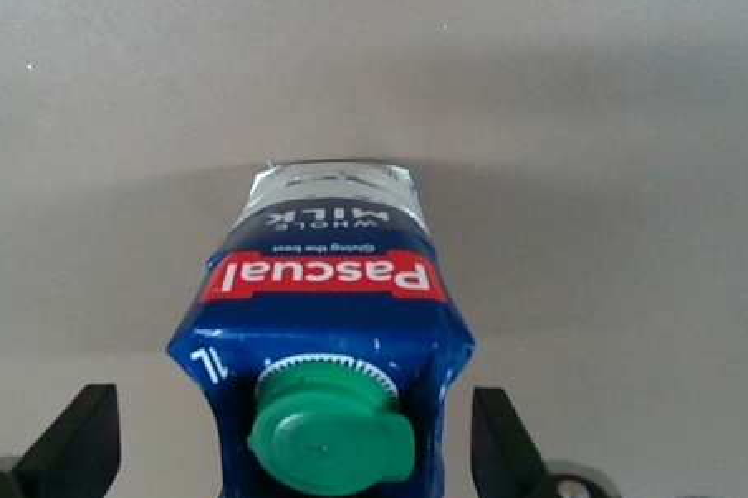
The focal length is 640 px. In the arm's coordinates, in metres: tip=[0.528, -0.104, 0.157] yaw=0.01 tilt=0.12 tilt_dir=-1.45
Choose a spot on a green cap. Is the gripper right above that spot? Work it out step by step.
Green cap: at (331, 435)
Spot straight below the gripper: (294, 428)
Gap right in the image ≈ 0.009 m
Gap up in the image ≈ 0.019 m
Image right, in the arm's axes = (cos(yaw), sin(yaw)) = (cos(0.01), sin(0.01)) = (1.000, 0.010)
Image up, in the arm's axes = (-sin(yaw), cos(yaw)) = (-0.010, 1.000)
Move = gap right × image right + gap up × image up = 0.009 × (1.000, 0.010) + 0.019 × (-0.010, 1.000) = (0.009, 0.019) m
Target = tip + move = (0.528, -0.104) + (0.009, 0.019) = (0.537, -0.085) m
Length of the move = √(0.009² + 0.019²) = 0.021 m
Lined up (within 0.02 m)? 0.021 ≥ 0.02, so no
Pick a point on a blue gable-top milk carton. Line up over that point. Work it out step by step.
Blue gable-top milk carton: at (323, 339)
Spot straight below the gripper: (294, 428)
Gap right in the image ≈ 0.008 m
Gap up in the image ≈ 0.036 m
Image right, in the arm's axes = (cos(yaw), sin(yaw)) = (cos(0.01), sin(0.01)) = (1.000, 0.010)
Image up, in the arm's axes = (-sin(yaw), cos(yaw)) = (-0.010, 1.000)
Move = gap right × image right + gap up × image up = 0.008 × (1.000, 0.010) + 0.036 × (-0.010, 1.000) = (0.008, 0.036) m
Target = tip + move = (0.528, -0.104) + (0.008, 0.036) = (0.536, -0.068) m
Length of the move = √(0.008² + 0.036²) = 0.037 m
Lined up to begin with (within 0.02 m)? 0.037 ≥ 0.02, so no
